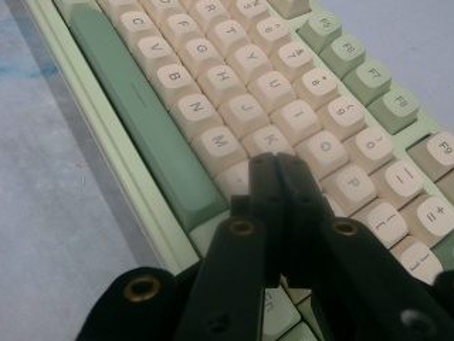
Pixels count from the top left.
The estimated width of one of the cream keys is 0.016 meters.
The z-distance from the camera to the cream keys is 0.135 meters.
